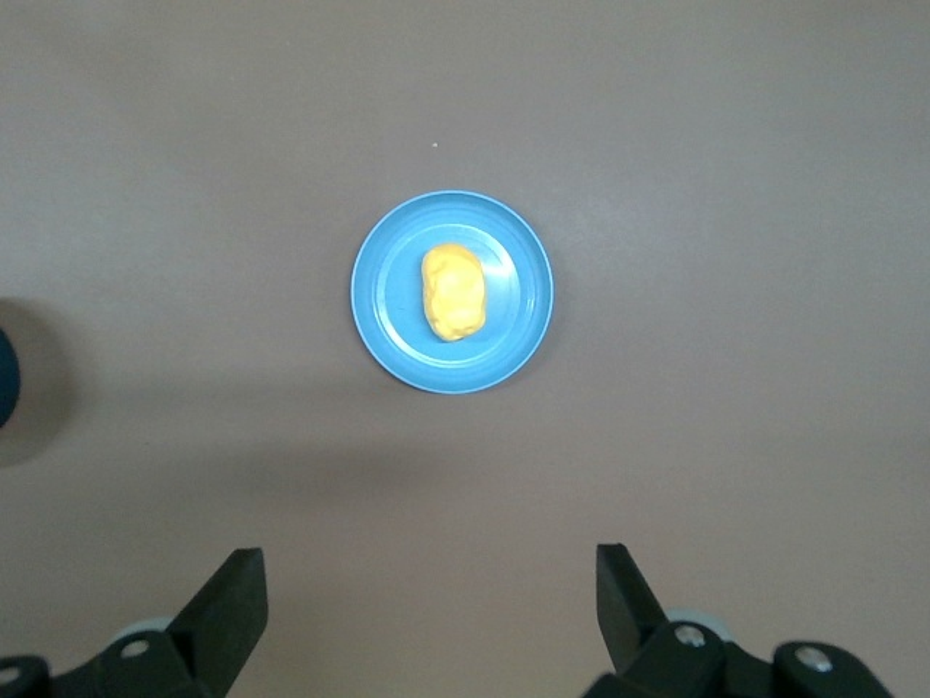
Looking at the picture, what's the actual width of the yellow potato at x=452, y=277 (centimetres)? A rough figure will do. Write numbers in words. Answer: Six centimetres.
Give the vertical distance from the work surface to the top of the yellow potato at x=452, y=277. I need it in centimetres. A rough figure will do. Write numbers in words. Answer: Five centimetres.
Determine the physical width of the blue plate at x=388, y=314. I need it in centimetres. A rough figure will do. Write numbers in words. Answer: Twenty centimetres.
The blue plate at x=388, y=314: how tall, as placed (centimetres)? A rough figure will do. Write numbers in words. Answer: Two centimetres.
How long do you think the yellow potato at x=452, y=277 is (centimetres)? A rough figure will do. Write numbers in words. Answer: Nine centimetres.
